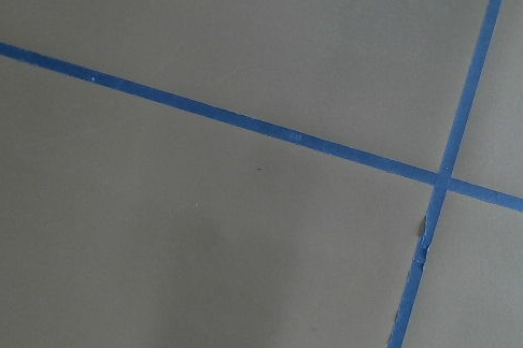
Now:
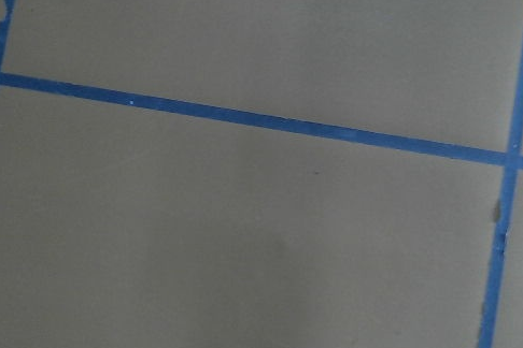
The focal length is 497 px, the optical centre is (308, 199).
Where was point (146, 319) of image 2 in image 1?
[78, 287]
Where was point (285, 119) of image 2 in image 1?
[237, 115]
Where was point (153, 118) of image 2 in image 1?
[111, 97]
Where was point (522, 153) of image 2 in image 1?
[453, 175]
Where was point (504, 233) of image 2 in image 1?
[425, 248]
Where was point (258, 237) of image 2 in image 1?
[196, 223]
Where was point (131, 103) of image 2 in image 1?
[93, 80]
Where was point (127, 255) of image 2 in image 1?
[68, 223]
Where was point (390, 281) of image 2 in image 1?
[314, 280]
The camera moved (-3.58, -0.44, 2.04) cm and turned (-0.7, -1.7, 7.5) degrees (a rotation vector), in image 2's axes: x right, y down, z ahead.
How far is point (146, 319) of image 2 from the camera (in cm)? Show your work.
In image 1: (78, 287)
Lens distortion: small
With the camera's turn undone = (78, 287) rotated by (0.7, 1.7, -7.5) degrees = (109, 308)
Shift in x = 109 - 146 = -37 px
Pixels from centre = 109 - 308 = -199 px
Depth = (focal length × move right - pixels from centre × move ahead) / shift = (497 × (-3.58) - (-199) × 2.04) / (-37) = (-1779.26 - (-405.96)) / (-37) = -1373.3 / (-37) = 37.1 cm
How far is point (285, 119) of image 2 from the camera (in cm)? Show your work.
In image 1: (237, 115)
Lens distortion: small
With the camera's turn undone = (237, 115) rotated by (0.7, 1.7, -7.5) degrees = (241, 118)
Shift in x = 241 - 285 = -44 px
Pixels from centre = 241 - 308 = -67 px
Depth = (focal length × move right - pixels from centre × move ahead) / shift = (497 × (-3.58) - (-67) × 2.04) / (-44) = (-1779.26 - (-136.68)) / (-44) = -1642.58 / (-44) = 37.3 cm
